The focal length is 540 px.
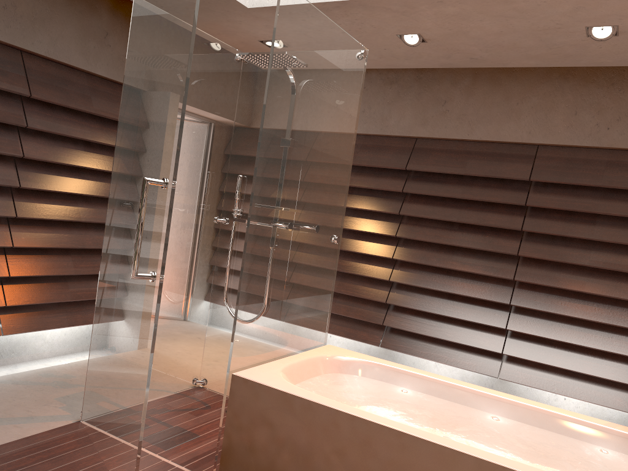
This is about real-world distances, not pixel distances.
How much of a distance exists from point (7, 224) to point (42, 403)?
1.18 metres

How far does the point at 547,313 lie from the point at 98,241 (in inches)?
133

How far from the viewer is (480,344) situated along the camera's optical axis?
4.21 meters

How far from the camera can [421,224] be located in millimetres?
4533

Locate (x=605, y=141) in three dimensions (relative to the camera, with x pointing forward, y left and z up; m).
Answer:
(3.89, -2.08, 0.67)

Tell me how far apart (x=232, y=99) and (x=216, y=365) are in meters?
1.72

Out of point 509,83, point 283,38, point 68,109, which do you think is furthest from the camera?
point 509,83

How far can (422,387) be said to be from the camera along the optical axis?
109 inches

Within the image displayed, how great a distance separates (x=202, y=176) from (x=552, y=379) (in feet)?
9.47

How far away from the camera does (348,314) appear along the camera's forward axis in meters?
4.76

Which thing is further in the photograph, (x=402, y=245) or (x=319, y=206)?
(x=402, y=245)

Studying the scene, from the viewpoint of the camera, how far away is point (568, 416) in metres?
2.45

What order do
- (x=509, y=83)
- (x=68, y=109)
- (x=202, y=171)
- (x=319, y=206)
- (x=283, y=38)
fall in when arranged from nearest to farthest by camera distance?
(x=283, y=38) → (x=319, y=206) → (x=202, y=171) → (x=68, y=109) → (x=509, y=83)

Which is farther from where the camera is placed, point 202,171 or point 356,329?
point 356,329

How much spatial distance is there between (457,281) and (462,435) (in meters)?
2.21

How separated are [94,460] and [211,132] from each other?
192 centimetres

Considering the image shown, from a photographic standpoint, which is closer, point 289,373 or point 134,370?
point 134,370

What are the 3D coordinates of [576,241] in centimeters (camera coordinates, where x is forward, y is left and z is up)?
(397, -192, -4)

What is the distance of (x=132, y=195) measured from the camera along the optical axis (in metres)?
2.45

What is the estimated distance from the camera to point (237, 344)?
2.40 meters

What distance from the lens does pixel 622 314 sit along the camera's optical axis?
3.77 metres

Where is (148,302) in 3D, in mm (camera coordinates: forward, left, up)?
(2155, 655, -264)

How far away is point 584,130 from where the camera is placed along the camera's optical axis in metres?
3.96
